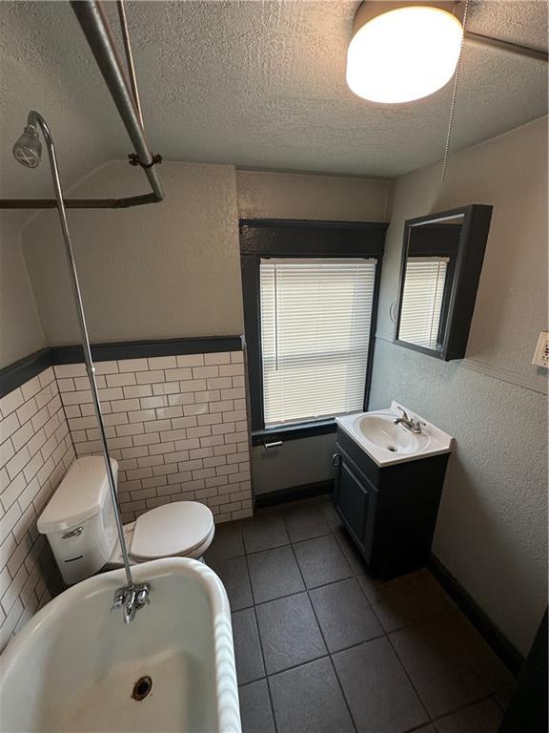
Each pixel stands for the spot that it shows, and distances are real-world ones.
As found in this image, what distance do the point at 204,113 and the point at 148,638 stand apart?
2.05m

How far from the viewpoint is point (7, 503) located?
1074 millimetres

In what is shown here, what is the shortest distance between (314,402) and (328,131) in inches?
62.7

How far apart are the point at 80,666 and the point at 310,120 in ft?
7.36

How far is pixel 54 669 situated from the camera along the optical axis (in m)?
1.05

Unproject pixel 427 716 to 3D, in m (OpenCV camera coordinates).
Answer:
(0.61, 1.40, 1.18)

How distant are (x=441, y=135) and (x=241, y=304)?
3.90ft

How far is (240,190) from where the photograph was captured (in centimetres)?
168

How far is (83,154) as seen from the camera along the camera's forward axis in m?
1.25

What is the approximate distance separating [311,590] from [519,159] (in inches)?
88.8

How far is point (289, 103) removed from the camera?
100 cm

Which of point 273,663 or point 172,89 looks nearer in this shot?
point 172,89

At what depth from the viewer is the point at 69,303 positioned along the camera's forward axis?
1521 mm

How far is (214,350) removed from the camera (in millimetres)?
1751

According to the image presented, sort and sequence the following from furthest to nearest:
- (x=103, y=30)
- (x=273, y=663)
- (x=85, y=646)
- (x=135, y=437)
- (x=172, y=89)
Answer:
(x=135, y=437), (x=273, y=663), (x=85, y=646), (x=172, y=89), (x=103, y=30)

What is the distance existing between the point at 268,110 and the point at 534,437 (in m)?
1.58

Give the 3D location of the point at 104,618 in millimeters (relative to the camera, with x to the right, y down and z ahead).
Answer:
(-672, 996, 1166)

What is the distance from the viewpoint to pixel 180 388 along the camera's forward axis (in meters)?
1.75

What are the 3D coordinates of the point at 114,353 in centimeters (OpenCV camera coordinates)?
(-87, -7, 160)

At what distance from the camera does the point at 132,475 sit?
1.82 m

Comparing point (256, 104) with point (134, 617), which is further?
point (134, 617)

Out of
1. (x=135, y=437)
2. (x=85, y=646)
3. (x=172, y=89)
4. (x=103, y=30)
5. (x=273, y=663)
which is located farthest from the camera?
(x=135, y=437)

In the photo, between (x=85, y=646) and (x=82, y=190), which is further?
(x=82, y=190)
